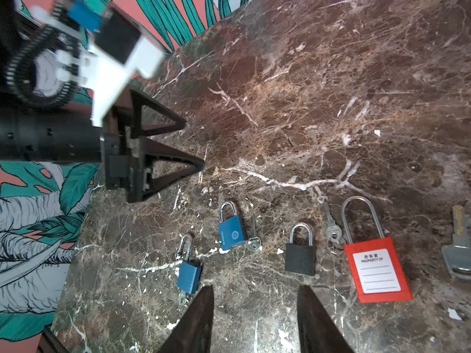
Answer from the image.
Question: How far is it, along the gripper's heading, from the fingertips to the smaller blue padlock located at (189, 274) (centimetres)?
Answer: 14.0 cm

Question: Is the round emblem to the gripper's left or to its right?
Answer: left

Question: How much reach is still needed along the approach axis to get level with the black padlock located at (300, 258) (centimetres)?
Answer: 9.3 cm

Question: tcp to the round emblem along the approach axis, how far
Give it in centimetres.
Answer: 14.2 cm

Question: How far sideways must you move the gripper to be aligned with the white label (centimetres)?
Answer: right: 10.6 cm

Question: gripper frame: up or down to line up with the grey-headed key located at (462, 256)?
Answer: down

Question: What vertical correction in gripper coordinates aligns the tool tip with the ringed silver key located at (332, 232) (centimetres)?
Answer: down: 5.1 cm

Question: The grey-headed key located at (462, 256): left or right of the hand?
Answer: right

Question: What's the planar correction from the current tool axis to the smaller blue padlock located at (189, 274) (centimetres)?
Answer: left: 9.0 cm, then down: 15.2 cm

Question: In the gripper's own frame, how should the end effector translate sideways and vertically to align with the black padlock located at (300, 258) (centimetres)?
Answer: right: 5.2 cm, then down: 7.5 cm

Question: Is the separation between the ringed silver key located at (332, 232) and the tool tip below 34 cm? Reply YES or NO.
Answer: YES

